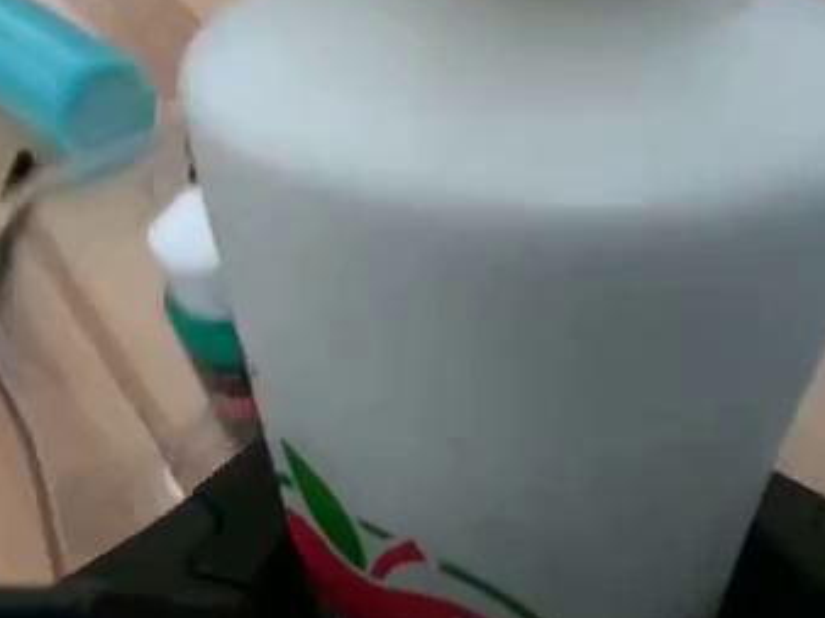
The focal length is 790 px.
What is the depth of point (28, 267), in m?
0.32
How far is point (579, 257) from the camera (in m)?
0.04
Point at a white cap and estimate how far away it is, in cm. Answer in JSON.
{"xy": [181, 245], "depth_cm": 18.0}
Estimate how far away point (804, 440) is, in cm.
25.7
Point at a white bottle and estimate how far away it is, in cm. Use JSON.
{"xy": [550, 133], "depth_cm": 4.1}
